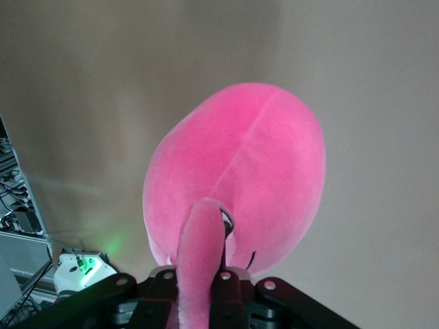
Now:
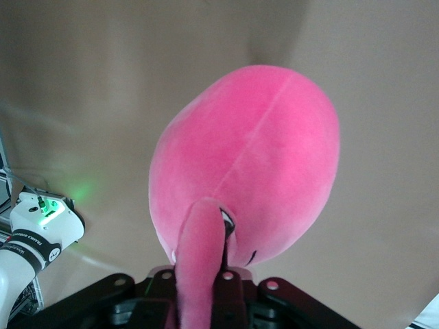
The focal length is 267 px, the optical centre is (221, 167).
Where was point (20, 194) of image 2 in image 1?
[60, 256]
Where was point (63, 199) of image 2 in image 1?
[98, 254]
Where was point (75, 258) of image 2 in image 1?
hidden
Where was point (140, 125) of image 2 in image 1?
hidden
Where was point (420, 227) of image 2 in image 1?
out of view
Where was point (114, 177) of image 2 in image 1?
[141, 227]
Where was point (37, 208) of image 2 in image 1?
[76, 267]
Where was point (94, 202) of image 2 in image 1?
[127, 253]
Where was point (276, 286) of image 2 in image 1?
on the gripper
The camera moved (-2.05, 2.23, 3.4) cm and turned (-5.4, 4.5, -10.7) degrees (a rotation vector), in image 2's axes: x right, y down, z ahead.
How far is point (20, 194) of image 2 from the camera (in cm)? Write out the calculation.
Same point in image 1: (60, 256)
Lens distortion: small
With the camera's turn undone = (60, 256) rotated by (5.4, -4.5, 10.7) degrees = (22, 199)
Disparity in y = 199 - 194 = 5 px, too small to triangulate
Depth by eye ≈ 82.9 cm
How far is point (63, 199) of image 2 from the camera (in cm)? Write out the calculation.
Same point in image 1: (98, 254)
Lens distortion: small
With the camera's turn undone = (98, 254) rotated by (5.4, -4.5, 10.7) degrees = (63, 204)
Disparity in y = 204 - 199 = 5 px, too small to triangulate
Depth by eye ≈ 78.9 cm
